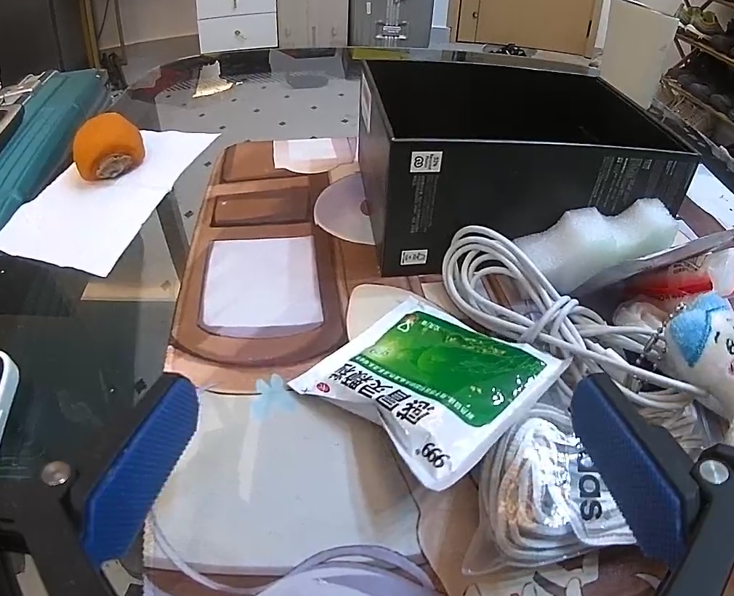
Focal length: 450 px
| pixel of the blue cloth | Not visible. |
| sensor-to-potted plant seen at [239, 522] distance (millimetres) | Not in frame. |
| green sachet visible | YES. |
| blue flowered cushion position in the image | No blue flowered cushion visible. |
